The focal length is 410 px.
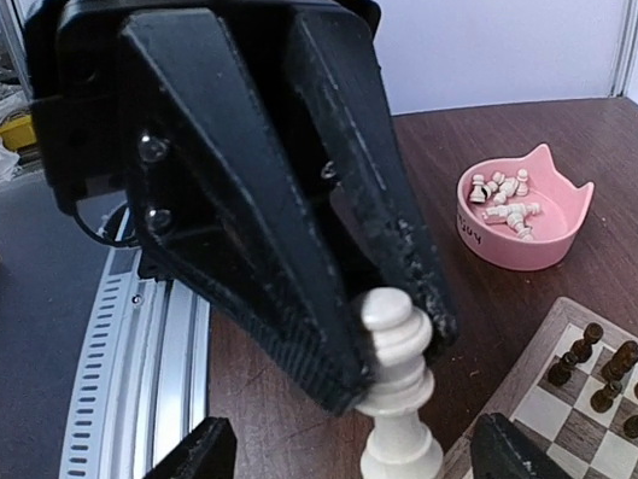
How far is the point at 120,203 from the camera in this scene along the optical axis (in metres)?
0.487

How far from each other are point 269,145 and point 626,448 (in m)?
0.284

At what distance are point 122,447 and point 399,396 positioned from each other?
0.289m

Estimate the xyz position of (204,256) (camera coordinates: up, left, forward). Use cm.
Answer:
(-0.4, 2.7, 9.4)

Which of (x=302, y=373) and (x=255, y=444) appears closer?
(x=302, y=373)

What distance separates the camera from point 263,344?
0.077 meters

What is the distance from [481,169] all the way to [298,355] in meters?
0.383

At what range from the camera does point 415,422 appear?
0.236 feet

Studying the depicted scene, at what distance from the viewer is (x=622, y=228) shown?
354 millimetres

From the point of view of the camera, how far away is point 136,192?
0.094 m

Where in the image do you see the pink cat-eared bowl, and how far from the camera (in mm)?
[521,218], 354 mm

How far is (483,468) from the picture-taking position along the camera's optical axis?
8.6cm

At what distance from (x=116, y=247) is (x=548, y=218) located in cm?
46.5

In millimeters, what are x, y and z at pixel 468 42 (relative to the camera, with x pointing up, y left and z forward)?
(307, -231, 558)

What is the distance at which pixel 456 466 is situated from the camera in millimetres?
211

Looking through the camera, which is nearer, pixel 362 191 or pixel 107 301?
pixel 362 191

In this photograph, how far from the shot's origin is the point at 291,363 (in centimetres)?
7.0
